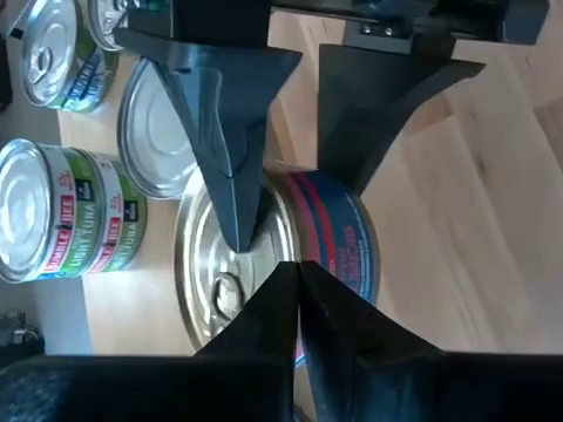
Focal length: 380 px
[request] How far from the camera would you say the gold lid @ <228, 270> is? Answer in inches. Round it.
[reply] 5 in
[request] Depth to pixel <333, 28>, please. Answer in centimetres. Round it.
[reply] 34 cm
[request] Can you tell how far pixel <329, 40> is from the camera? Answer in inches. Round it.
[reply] 14 in
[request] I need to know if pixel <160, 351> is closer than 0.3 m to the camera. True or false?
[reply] true
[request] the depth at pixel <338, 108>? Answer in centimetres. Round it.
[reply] 15 cm
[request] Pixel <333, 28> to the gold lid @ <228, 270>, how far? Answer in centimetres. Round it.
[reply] 28 cm
